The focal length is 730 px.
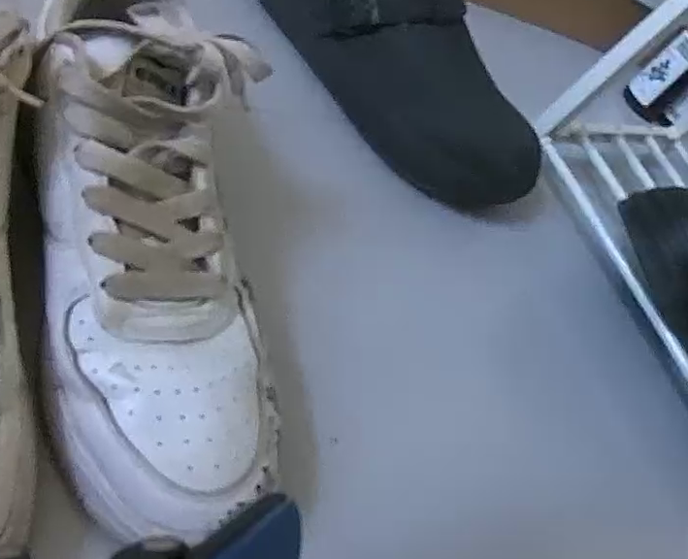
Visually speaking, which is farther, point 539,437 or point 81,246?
point 539,437

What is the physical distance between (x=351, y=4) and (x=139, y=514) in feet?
1.206

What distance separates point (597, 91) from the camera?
0.496 m

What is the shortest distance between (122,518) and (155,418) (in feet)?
0.139

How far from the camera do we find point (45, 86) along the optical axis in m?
0.268

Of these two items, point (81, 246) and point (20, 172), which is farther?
point (20, 172)

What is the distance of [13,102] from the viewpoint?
24.9cm

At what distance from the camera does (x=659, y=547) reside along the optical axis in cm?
40.0

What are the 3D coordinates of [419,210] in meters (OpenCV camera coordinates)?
(0.050, -0.047, 0.480)

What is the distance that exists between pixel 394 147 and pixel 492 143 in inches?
2.67

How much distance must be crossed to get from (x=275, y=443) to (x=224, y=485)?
36 millimetres

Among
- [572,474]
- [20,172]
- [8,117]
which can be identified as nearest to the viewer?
[8,117]

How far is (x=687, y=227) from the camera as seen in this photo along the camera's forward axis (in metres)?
0.441

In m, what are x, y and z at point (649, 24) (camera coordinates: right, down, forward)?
(0.209, -0.186, 0.453)

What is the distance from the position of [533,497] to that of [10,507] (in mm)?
279

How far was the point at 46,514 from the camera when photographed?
0.857 feet

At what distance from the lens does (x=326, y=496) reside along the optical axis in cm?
32.7

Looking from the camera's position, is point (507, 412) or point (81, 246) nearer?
point (81, 246)

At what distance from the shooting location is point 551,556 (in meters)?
0.362

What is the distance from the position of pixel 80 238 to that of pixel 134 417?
7.0 centimetres

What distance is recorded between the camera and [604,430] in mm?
440

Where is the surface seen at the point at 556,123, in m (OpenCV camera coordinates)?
(0.159, -0.121, 0.521)

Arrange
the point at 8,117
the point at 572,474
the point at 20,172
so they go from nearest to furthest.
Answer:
the point at 8,117, the point at 20,172, the point at 572,474
